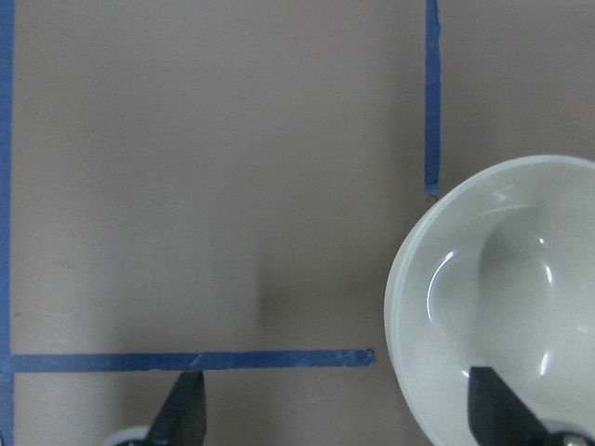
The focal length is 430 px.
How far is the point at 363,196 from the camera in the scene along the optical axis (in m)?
0.256

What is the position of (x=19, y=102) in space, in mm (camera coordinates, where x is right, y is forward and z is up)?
(-156, 239, 68)

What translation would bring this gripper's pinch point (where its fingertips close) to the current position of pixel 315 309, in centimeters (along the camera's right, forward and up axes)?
(-0.3, 9.2, 0.8)

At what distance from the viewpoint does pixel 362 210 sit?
255mm

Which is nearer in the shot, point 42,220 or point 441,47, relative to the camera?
point 42,220

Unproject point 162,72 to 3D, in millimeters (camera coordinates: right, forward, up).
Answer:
(-79, 246, 87)

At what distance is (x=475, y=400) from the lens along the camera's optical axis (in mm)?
140

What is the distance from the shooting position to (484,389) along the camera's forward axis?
5.18 inches

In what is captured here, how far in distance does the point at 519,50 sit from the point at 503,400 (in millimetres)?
227

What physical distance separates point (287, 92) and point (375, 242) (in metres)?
0.102

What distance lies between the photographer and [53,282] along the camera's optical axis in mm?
239

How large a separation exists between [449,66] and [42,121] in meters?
0.238

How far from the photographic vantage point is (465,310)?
0.853 feet

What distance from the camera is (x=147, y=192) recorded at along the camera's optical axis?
0.244 meters

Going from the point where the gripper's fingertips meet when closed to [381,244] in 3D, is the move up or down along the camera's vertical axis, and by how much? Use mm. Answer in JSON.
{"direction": "up", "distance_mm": 45}

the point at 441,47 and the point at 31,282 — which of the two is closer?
the point at 31,282

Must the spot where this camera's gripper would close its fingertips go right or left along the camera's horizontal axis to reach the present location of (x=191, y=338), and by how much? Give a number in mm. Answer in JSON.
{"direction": "left", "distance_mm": 74}

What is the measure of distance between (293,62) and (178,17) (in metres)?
0.070

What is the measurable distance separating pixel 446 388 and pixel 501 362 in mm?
48

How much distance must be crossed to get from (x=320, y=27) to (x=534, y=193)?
0.153m

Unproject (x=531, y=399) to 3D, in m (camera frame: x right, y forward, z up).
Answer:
(0.141, 0.262, -0.106)

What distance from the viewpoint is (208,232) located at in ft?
0.810

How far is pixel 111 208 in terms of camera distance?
243mm

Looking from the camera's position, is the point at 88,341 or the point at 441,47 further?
the point at 441,47

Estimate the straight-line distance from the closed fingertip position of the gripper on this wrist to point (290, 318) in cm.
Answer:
9.2
